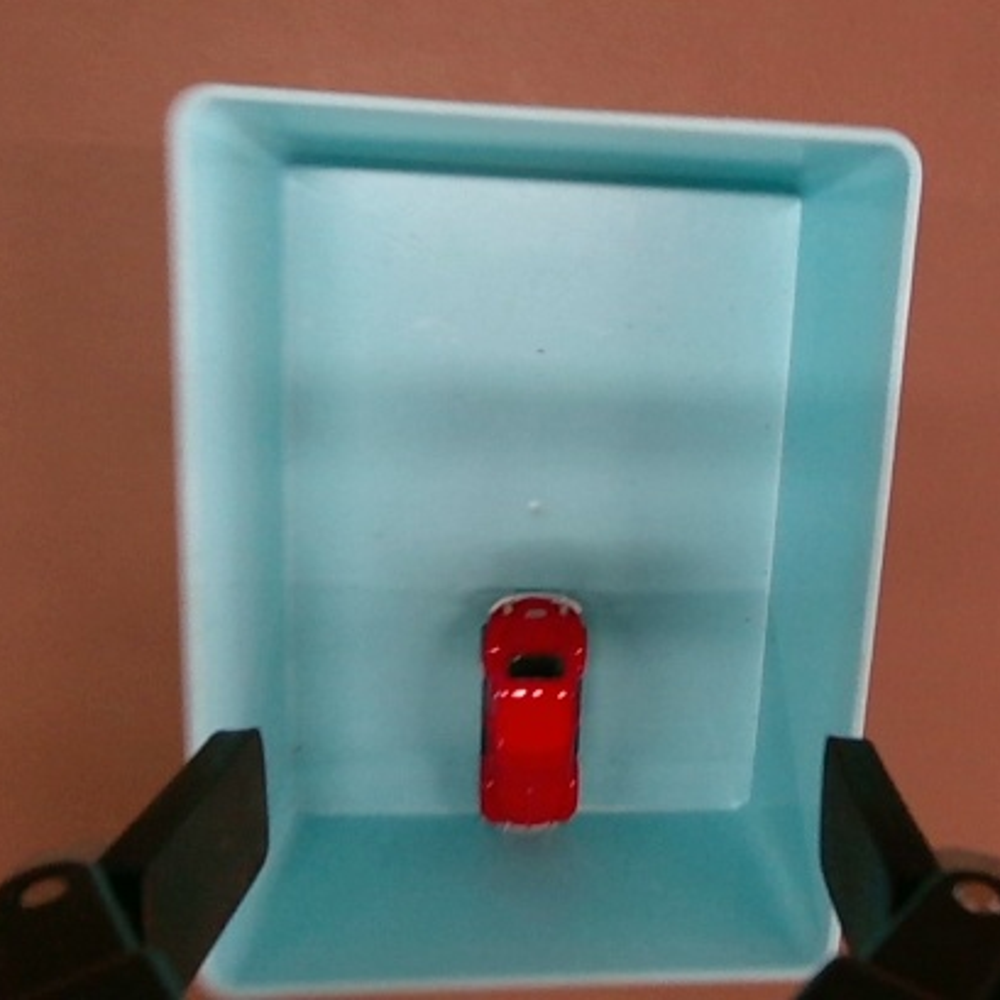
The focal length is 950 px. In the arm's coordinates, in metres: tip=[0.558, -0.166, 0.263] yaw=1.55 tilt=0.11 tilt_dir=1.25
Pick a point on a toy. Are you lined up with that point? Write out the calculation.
Toy: pixel (531, 710)
Where the gripper would land: (525, 468)
Error right in the picture: about -0.001 m
Error up in the picture: about -0.092 m
Picture right, in the arm's axes = (cos(yaw), sin(yaw)) = (cos(1.55), sin(1.55)) = (0.021, 1.000)
Picture up, in the arm's axes = (-sin(yaw), cos(yaw)) = (-1.000, 0.021)
Move = error right * picture right + error up * picture up = -0.001 * (0.021, 1.000) + (-0.092) * (-1.000, 0.021) = (0.092, -0.003) m
Target = tip + move = (0.558, -0.166) + (0.092, -0.003) = (0.650, -0.169) m
Length of the move = sqrt(0.092^2 + (-0.003)^2) = 0.092 m
Lined up (within 0.02 m)? 0.092 >= 0.02, so no
